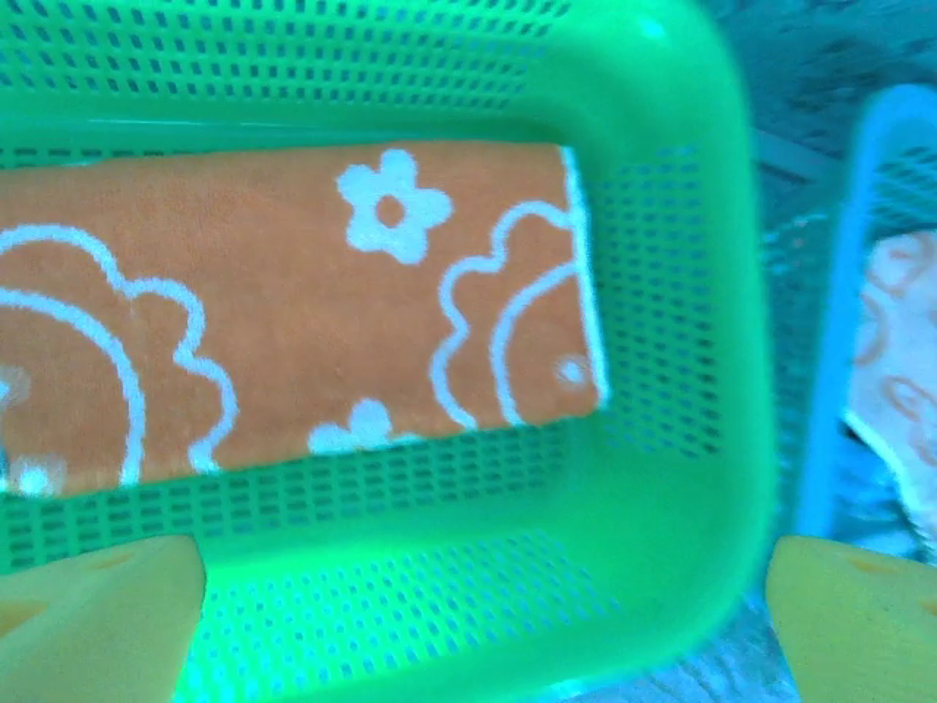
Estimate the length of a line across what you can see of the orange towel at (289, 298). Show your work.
Real span ~ 12.7 cm
Opposite edges: (274, 152), (305, 452)
Span in pixels = sqrt((305 - 274)**2 + (452 - 152)**2) = 302 px
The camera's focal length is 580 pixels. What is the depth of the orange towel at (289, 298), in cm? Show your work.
Distance from the camera = focal length * real span / span in pixels = 580 * 12.7 / 302 = 24.4 cm
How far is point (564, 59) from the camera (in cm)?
24.1
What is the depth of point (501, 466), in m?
0.29
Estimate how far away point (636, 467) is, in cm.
26.9
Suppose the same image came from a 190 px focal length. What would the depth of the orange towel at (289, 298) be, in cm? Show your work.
Distance from the camera = focal length * real span / span in pixels = 190 * 12.7 / 302 = 8.0 cm
